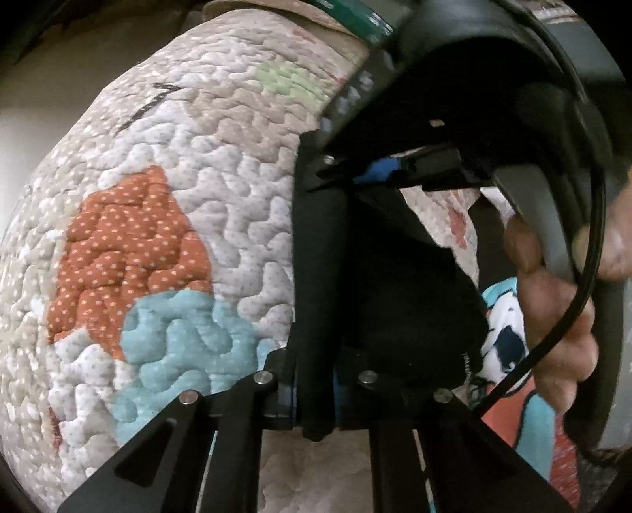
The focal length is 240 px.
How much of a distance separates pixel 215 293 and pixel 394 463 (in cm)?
10.3

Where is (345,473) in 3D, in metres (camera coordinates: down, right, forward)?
(0.146, 0.021, 0.124)

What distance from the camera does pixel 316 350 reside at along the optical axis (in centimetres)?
9.0

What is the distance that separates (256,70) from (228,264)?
188 millimetres

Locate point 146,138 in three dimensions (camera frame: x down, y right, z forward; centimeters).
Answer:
(-7.5, -9.9, 10.3)

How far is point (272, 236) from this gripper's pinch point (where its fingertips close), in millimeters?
58

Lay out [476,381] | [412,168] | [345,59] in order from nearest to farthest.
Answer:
[412,168]
[476,381]
[345,59]

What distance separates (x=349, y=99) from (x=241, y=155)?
0.095 meters

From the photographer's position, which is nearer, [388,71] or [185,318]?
[388,71]

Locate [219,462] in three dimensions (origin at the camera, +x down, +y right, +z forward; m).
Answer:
(0.049, -0.024, 0.042)

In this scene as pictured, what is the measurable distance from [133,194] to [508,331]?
0.544 meters

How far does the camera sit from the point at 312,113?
0.200m

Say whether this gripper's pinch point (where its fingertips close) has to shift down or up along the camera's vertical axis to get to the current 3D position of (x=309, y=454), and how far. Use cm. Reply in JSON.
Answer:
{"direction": "down", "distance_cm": 8.0}

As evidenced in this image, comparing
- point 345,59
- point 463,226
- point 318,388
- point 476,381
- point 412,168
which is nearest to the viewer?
point 318,388

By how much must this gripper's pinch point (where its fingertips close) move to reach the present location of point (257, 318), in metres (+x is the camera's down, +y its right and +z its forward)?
(-0.007, -0.030, -0.008)

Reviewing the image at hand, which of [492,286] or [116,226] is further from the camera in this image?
[492,286]

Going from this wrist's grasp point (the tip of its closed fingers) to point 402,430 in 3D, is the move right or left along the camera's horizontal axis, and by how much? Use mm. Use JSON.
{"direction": "right", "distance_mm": 24}

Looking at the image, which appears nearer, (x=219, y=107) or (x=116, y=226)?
(x=116, y=226)

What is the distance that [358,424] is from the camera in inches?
2.42

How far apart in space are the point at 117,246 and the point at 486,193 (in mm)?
725

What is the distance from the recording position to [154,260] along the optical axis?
0.095 metres

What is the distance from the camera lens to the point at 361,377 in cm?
7.7

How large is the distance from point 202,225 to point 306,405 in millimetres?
97

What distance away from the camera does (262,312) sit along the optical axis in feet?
0.412

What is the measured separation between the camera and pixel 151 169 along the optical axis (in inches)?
3.99

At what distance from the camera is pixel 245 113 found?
0.480ft

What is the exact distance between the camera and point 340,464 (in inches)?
4.93
